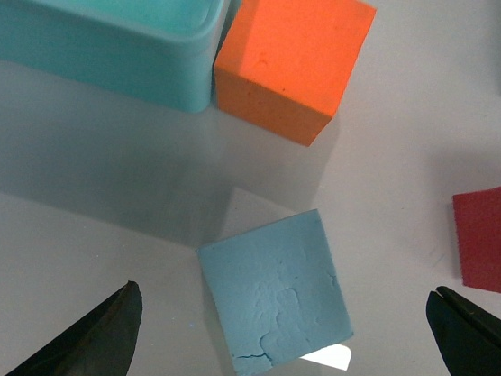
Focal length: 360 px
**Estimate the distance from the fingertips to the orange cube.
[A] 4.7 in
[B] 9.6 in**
[A]

